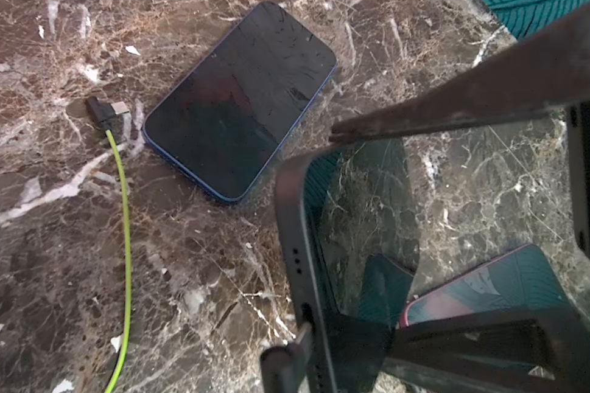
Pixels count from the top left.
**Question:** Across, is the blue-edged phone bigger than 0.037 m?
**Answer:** yes

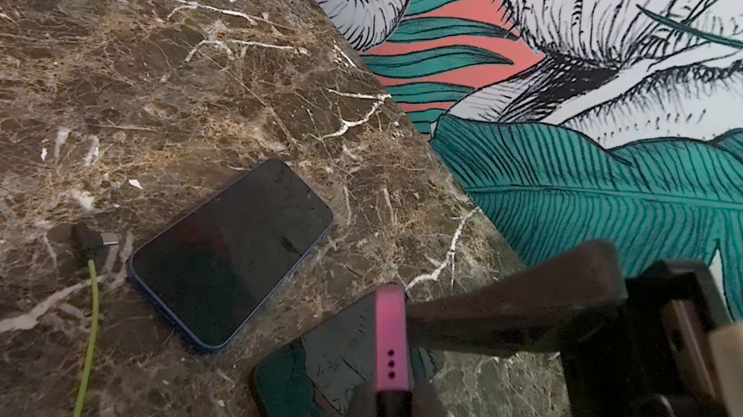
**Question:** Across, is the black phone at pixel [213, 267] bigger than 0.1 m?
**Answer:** no

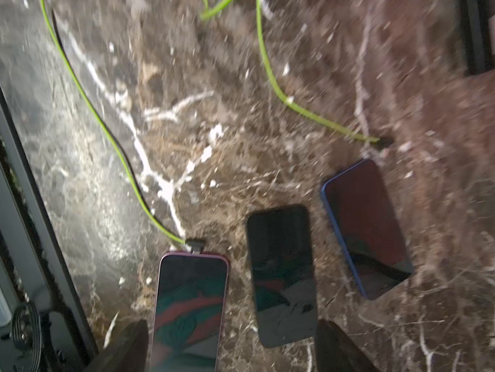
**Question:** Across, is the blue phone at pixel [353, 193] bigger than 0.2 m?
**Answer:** no

